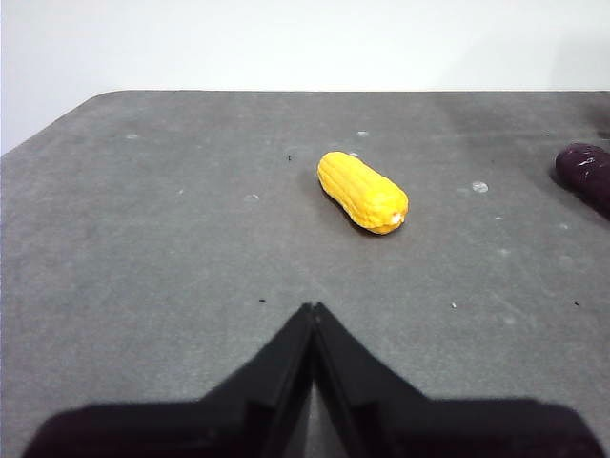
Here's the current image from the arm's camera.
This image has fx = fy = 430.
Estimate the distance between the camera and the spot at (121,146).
54.1 centimeters
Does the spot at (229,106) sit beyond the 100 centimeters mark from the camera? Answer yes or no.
No
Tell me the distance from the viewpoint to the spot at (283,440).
8.2 centimeters
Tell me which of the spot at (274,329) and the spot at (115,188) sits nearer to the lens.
The spot at (274,329)
